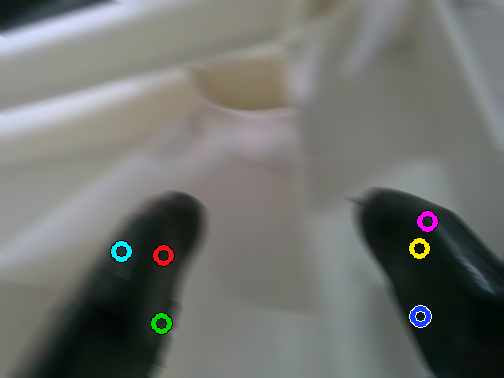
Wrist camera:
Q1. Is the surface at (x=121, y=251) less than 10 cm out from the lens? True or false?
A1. true

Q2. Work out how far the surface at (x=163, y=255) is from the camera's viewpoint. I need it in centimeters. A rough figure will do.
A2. about 7 cm

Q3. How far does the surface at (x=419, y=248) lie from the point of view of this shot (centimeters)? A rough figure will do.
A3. about 7 cm

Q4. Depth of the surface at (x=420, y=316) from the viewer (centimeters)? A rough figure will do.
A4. about 7 cm

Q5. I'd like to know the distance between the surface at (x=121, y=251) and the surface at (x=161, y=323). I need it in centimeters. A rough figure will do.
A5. about 2 cm

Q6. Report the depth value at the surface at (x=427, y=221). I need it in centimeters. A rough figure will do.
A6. about 7 cm

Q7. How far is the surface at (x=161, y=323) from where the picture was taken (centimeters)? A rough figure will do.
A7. about 7 cm

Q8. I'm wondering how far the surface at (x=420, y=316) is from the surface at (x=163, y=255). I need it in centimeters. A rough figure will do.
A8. about 6 cm

